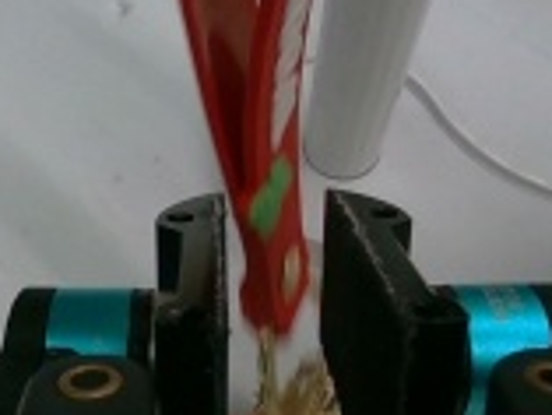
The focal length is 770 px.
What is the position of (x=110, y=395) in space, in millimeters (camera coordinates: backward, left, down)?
(-65, 14, 16)

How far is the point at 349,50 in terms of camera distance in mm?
156

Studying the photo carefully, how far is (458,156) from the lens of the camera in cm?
20.7

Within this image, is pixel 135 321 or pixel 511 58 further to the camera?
pixel 511 58

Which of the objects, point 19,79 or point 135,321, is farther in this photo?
point 19,79

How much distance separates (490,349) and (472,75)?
6.06 inches

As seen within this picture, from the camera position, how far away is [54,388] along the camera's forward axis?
6.6 cm

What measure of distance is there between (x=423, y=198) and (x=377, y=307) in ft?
0.392

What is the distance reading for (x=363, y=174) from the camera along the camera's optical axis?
20.0cm

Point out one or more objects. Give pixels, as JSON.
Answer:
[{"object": "red strap", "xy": [254, 36]}]

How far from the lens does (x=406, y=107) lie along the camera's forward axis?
212 mm

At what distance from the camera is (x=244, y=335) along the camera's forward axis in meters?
0.185

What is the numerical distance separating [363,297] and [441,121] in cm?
13.0

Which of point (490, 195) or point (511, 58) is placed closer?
point (490, 195)

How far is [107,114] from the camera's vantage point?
21.5cm

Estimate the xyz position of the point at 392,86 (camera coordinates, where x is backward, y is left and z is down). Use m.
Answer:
(-0.169, -0.024, -0.026)

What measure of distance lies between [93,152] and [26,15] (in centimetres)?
5.4

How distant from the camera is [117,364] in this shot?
0.070 metres
